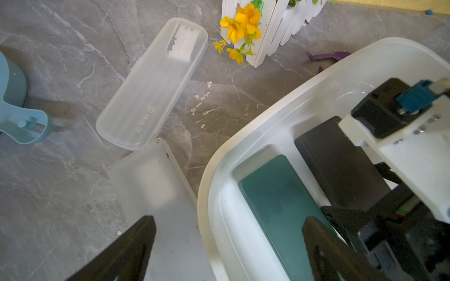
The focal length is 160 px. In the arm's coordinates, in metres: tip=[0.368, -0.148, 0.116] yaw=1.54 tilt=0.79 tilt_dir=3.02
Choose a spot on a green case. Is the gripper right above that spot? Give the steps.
Green case: pixel (282, 203)
Where the gripper would land: (218, 208)
Gap right in the picture ≈ 0.075 m
Gap up in the picture ≈ 0.005 m
Picture right, in the arm's axes = (cos(yaw), sin(yaw)) = (cos(1.54), sin(1.54)) = (0.031, 1.000)
Picture up, in the arm's axes = (-sin(yaw), cos(yaw)) = (-1.000, 0.031)
Move = gap right × picture right + gap up × picture up = 0.075 × (0.031, 1.000) + 0.005 × (-1.000, 0.031) = (-0.003, 0.075) m
Goal = tip + move = (0.368, -0.148) + (-0.003, 0.075) = (0.365, -0.073) m
Length of the move = √((-0.003)² + 0.075²) = 0.075 m
Lined up (within 0.02 m)? 0.075 ≥ 0.02, so no
